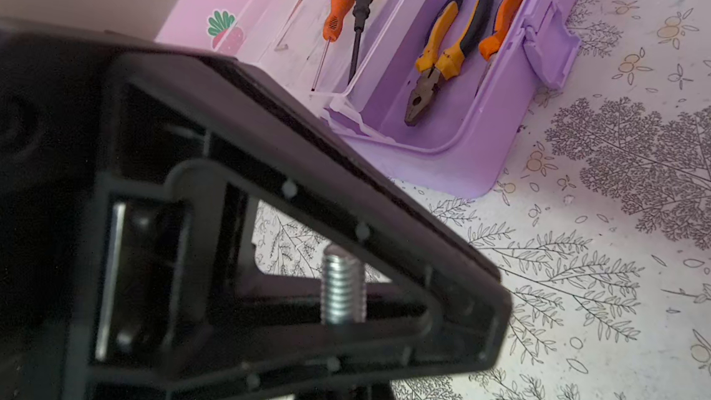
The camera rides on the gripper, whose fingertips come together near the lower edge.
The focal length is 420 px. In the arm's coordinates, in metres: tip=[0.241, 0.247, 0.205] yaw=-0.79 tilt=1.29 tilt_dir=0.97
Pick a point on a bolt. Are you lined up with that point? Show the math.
Bolt: pixel (341, 282)
Spot straight below the gripper: (341, 390)
Offset right in the picture ≈ 0.015 m
Offset up in the picture ≈ 0.011 m
Picture right, in the arm's axes = (cos(yaw), sin(yaw)) = (cos(-0.79), sin(-0.79)) = (0.704, -0.710)
Picture up, in the arm's axes = (-sin(yaw), cos(yaw)) = (0.710, 0.704)
Move = offset right · picture right + offset up · picture up = 0.015 · (0.704, -0.710) + 0.011 · (0.710, 0.704) = (0.018, -0.003) m
Goal = tip + move = (0.241, 0.247) + (0.018, -0.003) = (0.259, 0.244) m
Distance to move = √(0.018² + (-0.003)²) = 0.018 m
Lined up (within 0.02 m)? 0.018 < 0.02, so yes
